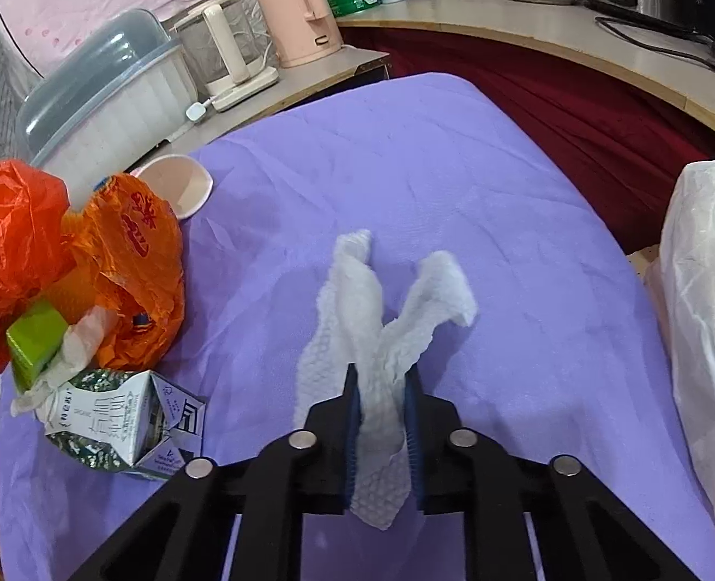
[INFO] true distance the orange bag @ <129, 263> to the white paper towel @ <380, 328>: 13.7 centimetres.
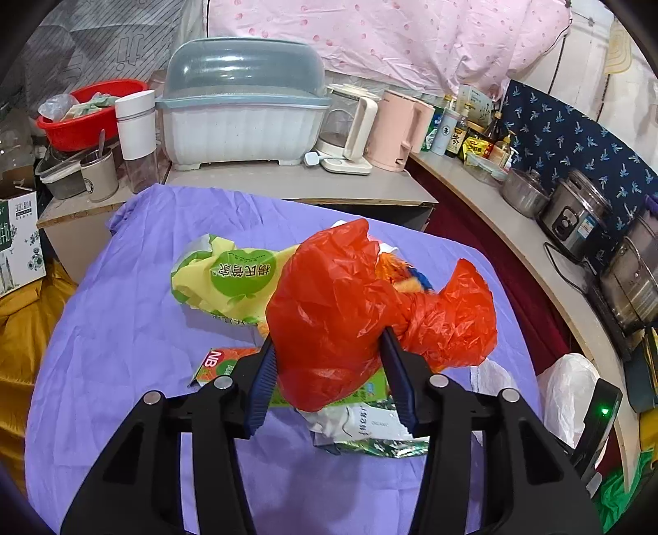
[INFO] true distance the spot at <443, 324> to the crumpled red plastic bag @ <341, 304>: 6.6 centimetres.
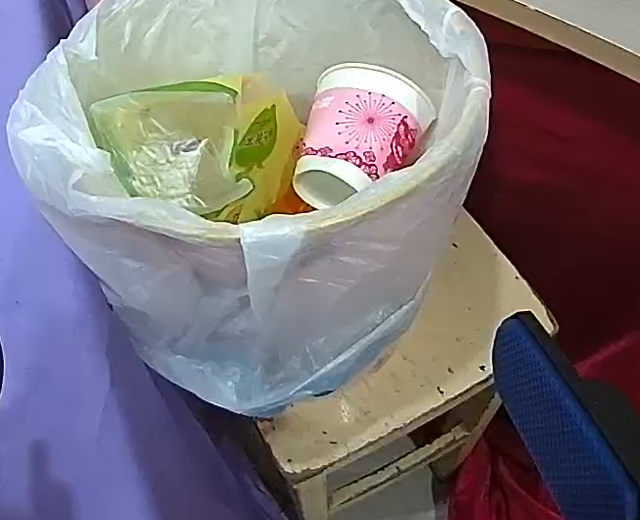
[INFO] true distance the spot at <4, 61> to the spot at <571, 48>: 38.7 centimetres.
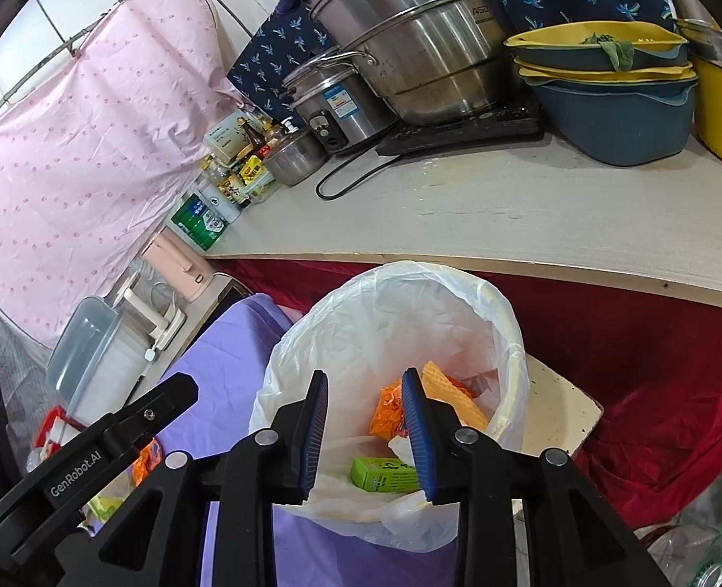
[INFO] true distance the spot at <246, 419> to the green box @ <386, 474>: 18.5 centimetres.
